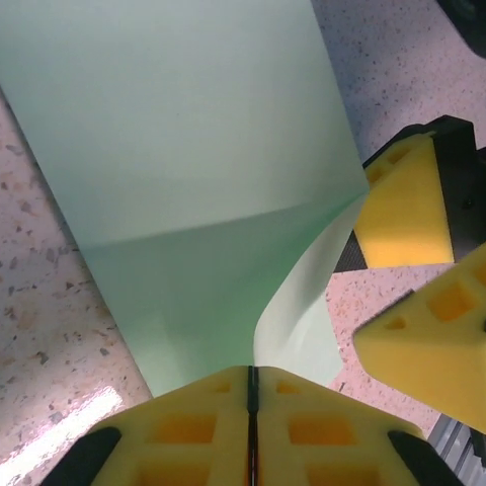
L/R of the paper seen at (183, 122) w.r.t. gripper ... left
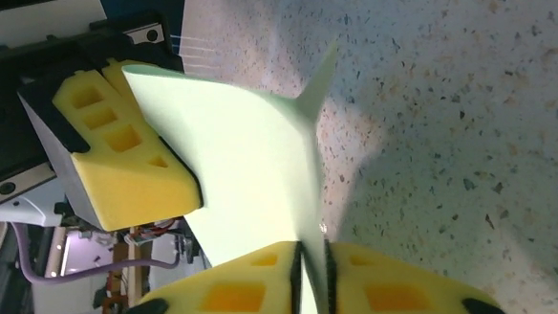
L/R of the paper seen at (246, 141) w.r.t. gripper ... left
